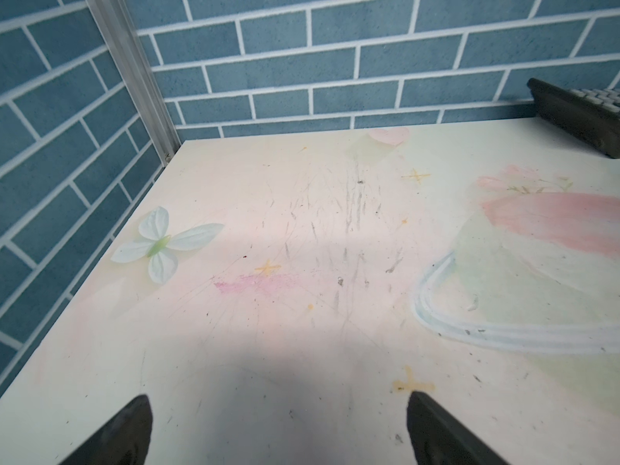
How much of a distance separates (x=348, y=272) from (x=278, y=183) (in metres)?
0.148

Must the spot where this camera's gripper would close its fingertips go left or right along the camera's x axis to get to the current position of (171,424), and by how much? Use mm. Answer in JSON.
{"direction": "left", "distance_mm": 75}

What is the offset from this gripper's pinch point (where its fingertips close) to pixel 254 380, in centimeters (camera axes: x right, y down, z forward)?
(-2.6, 3.6, 7.7)

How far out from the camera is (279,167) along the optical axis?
34.9 centimetres

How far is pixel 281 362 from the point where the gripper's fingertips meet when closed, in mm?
90

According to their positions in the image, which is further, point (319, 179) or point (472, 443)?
point (319, 179)

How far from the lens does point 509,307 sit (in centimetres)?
20.5

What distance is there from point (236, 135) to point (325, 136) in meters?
0.157

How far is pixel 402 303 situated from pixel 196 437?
0.166m

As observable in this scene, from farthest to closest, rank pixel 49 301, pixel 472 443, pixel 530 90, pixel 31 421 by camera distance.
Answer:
pixel 530 90 > pixel 49 301 > pixel 31 421 > pixel 472 443

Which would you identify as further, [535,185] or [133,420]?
[535,185]

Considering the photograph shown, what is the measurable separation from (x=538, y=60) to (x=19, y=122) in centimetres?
59.0

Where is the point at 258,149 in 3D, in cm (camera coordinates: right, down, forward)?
(-8.0, -11.3, 38.8)

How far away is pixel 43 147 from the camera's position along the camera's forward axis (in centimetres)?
25.1

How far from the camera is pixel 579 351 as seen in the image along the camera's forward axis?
0.184 m

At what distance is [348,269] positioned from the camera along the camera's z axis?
0.230 meters

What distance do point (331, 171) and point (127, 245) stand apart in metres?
0.251

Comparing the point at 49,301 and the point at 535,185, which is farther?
the point at 535,185

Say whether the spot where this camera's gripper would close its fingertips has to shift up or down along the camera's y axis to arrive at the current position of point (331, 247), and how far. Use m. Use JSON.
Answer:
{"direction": "up", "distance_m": 0.044}

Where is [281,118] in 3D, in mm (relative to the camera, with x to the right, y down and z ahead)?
(-51, -170, 429)

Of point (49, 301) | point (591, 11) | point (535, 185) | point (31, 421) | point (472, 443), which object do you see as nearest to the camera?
point (472, 443)

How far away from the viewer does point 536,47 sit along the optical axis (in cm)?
36.8

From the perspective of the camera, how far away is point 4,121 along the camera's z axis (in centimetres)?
21.9

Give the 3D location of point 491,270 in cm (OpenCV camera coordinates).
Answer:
(14.2, 3.0, 22.6)

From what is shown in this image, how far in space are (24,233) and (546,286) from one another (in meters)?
0.463

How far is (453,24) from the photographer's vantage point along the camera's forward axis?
354mm

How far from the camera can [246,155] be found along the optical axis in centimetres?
37.8
